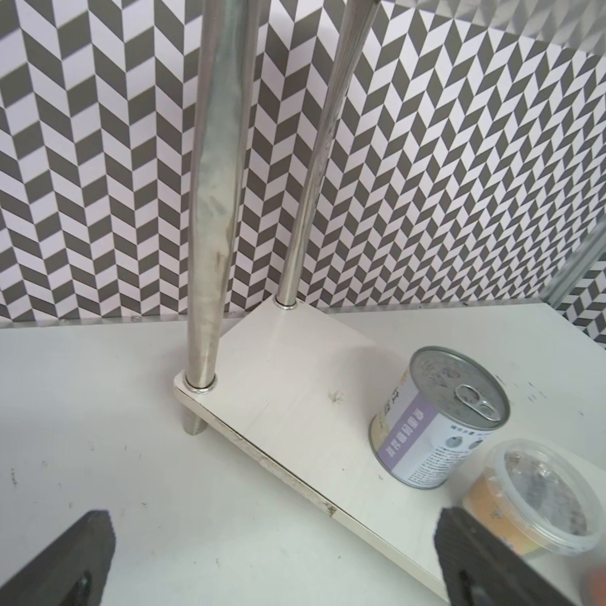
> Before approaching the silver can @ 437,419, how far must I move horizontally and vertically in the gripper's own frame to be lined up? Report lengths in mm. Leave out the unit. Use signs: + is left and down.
[-129, 81]
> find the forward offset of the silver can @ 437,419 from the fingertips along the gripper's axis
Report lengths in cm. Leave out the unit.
12.9
